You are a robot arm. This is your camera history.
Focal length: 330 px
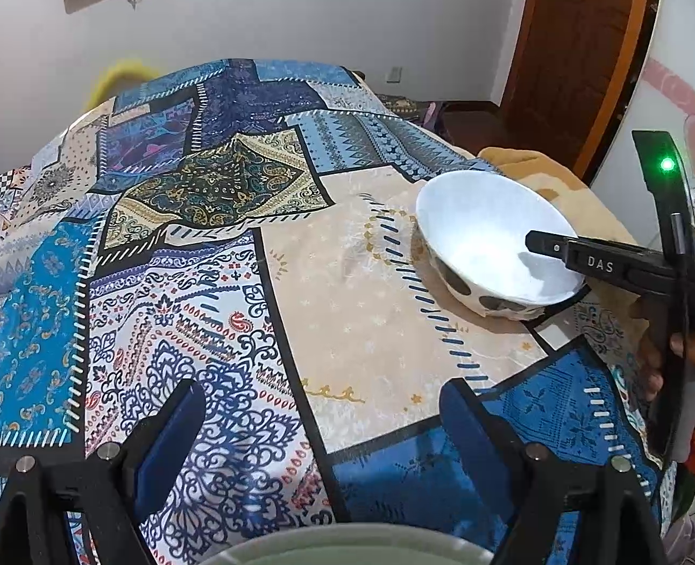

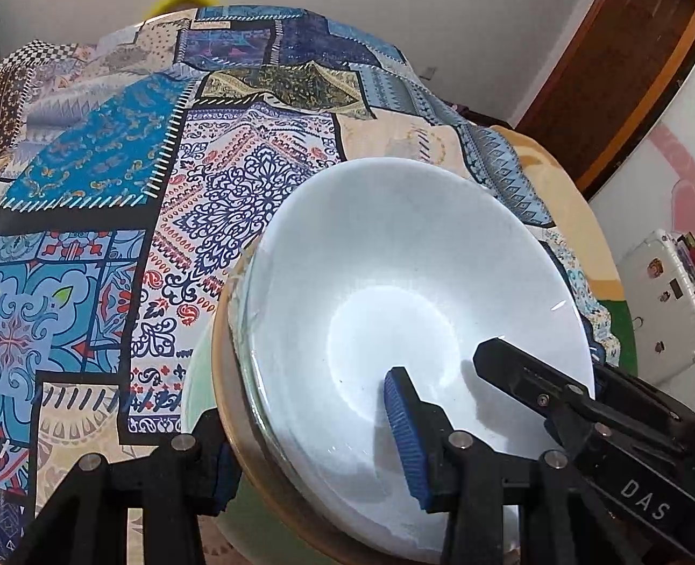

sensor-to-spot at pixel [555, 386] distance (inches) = 4.1
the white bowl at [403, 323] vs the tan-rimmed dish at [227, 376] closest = tan-rimmed dish
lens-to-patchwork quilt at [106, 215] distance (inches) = 8.1
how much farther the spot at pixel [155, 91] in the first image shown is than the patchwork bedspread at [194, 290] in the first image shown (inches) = 10.6
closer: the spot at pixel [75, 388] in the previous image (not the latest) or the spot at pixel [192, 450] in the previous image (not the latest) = spot at pixel [192, 450] in the previous image (not the latest)
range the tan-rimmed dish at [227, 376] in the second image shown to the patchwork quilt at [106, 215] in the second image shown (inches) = 8.5
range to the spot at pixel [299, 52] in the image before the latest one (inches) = 46.4
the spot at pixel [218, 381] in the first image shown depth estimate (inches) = 7.1
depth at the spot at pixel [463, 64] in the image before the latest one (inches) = 62.6
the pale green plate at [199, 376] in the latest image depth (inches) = 5.1
